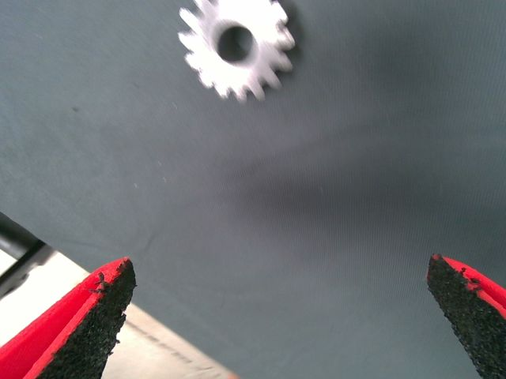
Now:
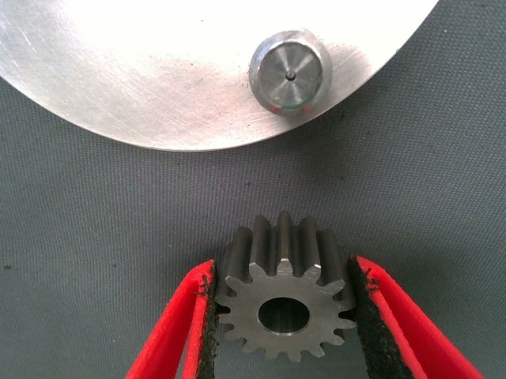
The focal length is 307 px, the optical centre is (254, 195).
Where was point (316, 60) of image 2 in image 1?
out of view
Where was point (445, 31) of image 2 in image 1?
out of view
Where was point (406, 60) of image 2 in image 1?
out of view
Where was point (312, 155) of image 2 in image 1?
out of view
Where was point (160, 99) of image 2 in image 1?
out of view
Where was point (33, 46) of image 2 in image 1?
out of view
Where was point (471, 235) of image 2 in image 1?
out of view
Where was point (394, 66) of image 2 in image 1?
out of view
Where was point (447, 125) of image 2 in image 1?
out of view
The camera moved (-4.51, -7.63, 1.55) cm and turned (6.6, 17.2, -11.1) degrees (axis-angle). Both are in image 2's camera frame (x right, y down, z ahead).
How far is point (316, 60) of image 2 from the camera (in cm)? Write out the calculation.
Match in image 1: out of view, so can't triangulate
Estimated depth ~ 6.9 cm
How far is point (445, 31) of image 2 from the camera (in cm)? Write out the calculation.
Match in image 1: out of view, so can't triangulate
Estimated depth ~ 7.2 cm
